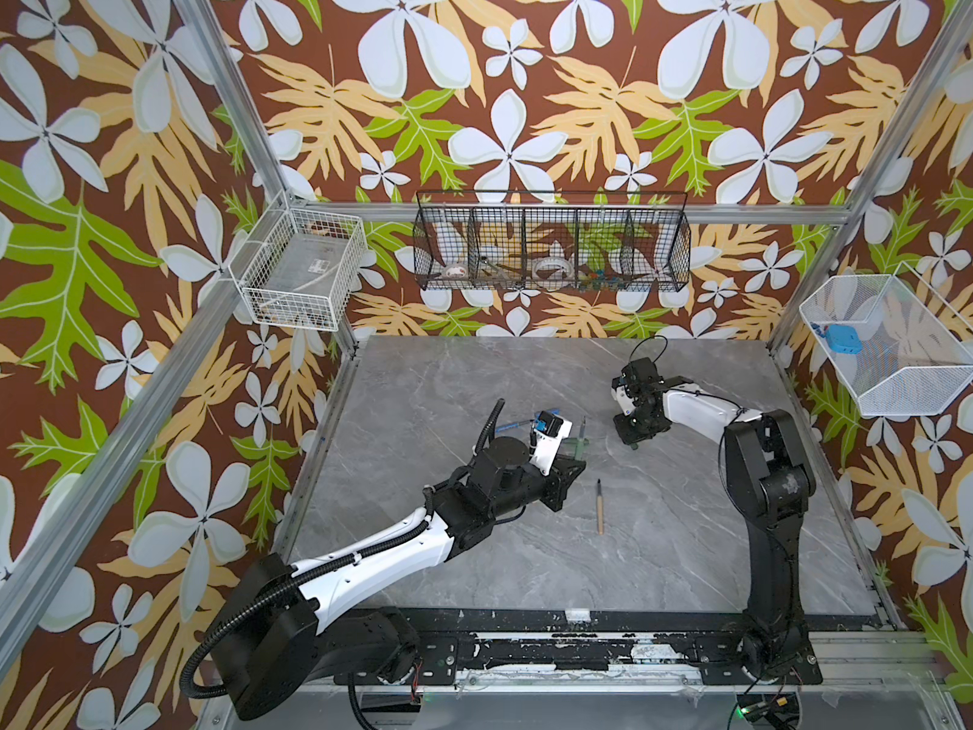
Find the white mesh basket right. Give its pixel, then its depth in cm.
(901, 349), 82.4 cm
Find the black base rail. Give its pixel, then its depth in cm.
(463, 647), 77.2 cm
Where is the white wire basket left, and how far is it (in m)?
(300, 268), 0.874 m
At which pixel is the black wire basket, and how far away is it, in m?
(474, 239), 0.986 m
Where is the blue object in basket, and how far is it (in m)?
(844, 339), 0.872 m
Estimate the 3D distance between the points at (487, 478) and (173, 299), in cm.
54.2
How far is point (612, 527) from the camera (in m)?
0.91
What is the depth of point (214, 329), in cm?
71.0
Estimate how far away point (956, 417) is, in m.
0.71
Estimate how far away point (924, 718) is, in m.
0.72
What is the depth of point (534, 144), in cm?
85.6
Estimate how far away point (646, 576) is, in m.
0.85
